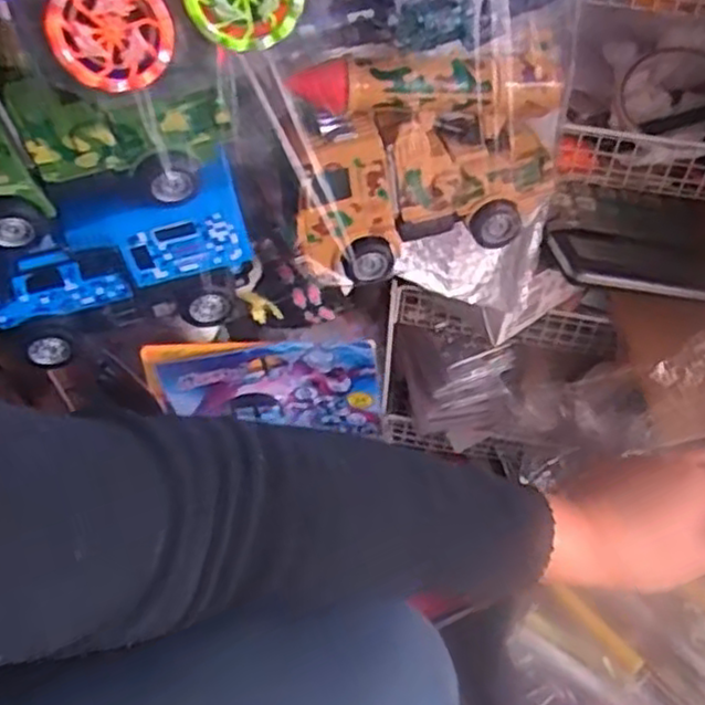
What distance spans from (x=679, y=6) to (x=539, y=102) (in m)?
0.124

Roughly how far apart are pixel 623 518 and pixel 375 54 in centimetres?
28.3

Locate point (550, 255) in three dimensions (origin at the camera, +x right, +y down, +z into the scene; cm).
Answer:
(13.5, -6.6, 51.0)

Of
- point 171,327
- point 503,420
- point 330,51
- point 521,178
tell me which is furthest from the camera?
point 503,420

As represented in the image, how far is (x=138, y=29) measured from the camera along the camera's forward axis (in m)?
0.274

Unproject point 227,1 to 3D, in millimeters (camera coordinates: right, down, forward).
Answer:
(-45, -125, 269)

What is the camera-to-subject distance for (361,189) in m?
0.396

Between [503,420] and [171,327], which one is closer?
[171,327]

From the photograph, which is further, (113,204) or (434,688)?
(434,688)

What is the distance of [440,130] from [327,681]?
29.2 cm

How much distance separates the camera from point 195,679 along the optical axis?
396 mm

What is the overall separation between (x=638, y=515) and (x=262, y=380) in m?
0.246

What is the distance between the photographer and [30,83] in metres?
0.316

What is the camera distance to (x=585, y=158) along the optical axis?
50.6 centimetres

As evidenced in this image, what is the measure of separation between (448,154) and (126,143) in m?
0.164

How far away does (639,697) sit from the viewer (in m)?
0.512

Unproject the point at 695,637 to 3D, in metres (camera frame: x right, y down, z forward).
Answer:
(0.225, 0.186, 0.500)

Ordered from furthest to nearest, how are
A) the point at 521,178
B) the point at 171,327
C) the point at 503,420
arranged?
the point at 503,420 → the point at 171,327 → the point at 521,178

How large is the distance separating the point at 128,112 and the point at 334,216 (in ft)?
0.380

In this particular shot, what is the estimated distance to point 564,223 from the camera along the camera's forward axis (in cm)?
51.9

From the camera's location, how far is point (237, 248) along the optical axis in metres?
0.402

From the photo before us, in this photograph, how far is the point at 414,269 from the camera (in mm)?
502

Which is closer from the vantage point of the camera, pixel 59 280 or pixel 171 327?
pixel 59 280
